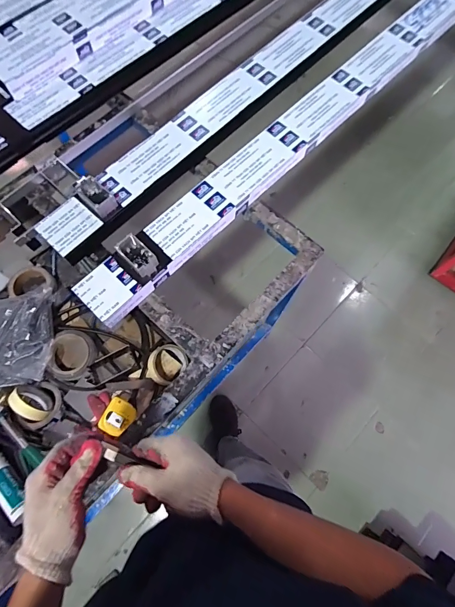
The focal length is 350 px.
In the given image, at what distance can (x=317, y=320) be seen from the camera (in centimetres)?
158.7

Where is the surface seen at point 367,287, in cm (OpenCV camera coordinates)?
(66.8, -7.6, 166.7)

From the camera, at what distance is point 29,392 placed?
2.473 feet

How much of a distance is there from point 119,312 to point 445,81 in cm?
243.0

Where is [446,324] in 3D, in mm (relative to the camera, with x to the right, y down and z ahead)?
(1000, 96, 1590)

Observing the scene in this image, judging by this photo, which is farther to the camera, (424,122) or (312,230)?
(424,122)

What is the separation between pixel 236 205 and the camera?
77.1 centimetres

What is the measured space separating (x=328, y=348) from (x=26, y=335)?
1.200 m

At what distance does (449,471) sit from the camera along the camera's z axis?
1422 millimetres

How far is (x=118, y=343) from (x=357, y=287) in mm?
1240

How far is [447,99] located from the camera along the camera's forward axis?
204.9cm

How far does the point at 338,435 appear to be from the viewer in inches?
57.47

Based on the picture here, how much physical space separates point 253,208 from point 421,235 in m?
1.302

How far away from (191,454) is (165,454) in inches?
1.42

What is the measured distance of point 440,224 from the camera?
172.4 centimetres

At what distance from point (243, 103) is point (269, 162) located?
0.185m

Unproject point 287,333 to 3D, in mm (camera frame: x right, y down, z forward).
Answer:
(268, 136, 1558)

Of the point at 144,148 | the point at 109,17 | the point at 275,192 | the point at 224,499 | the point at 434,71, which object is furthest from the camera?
the point at 434,71

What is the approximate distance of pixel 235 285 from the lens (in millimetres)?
1628

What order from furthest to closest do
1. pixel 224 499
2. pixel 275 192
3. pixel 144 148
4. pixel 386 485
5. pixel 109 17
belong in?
1. pixel 275 192
2. pixel 386 485
3. pixel 109 17
4. pixel 144 148
5. pixel 224 499

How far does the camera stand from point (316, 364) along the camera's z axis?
1.534m
